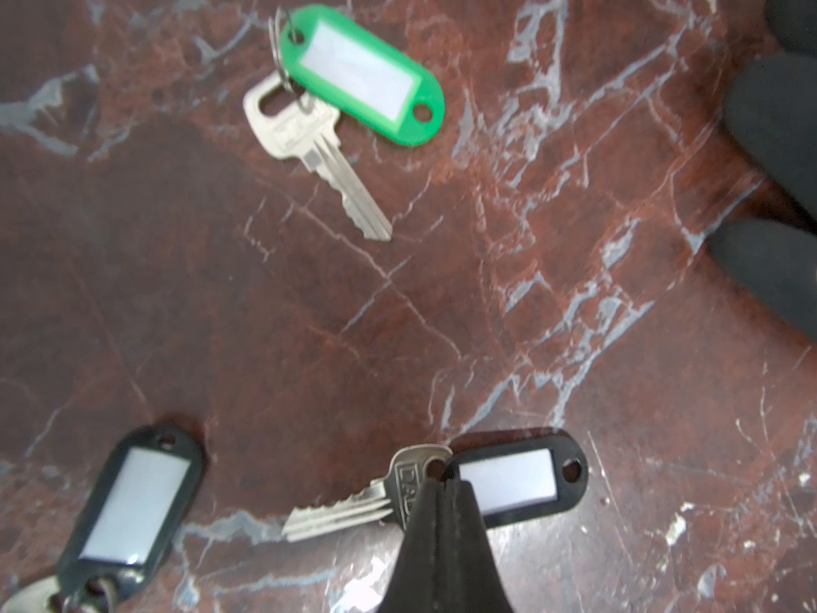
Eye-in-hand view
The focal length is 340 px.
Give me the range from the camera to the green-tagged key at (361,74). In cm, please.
approximately 9.8 cm
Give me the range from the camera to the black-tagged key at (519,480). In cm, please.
approximately 10.8 cm
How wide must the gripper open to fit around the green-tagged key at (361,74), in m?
approximately 0.022 m
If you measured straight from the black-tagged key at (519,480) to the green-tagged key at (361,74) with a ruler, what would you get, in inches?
approximately 4.8 in
